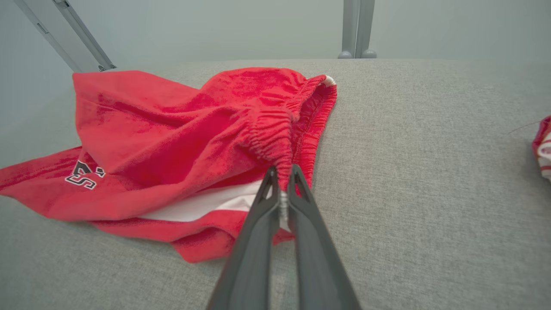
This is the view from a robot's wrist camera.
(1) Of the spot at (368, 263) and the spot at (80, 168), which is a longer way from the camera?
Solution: The more distant is the spot at (80, 168).
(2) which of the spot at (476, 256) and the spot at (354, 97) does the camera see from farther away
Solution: I'd go with the spot at (354, 97).
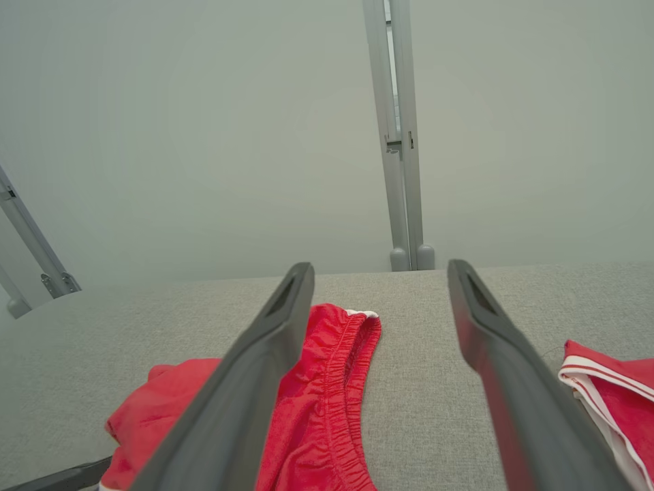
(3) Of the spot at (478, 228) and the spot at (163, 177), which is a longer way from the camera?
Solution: The more distant is the spot at (163, 177).
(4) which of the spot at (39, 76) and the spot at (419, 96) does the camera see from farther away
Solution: I'd go with the spot at (39, 76).
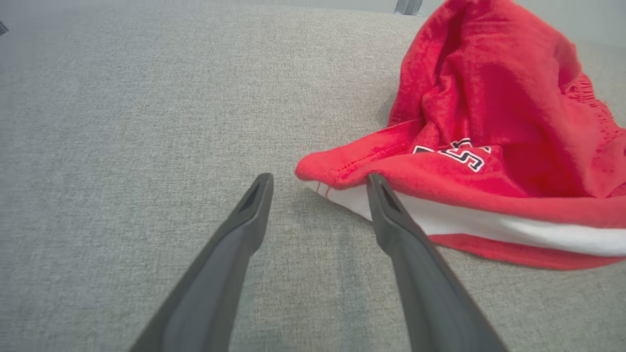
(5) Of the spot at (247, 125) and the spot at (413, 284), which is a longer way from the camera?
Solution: The more distant is the spot at (247, 125).
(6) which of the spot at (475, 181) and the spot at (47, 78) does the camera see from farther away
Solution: I'd go with the spot at (47, 78).
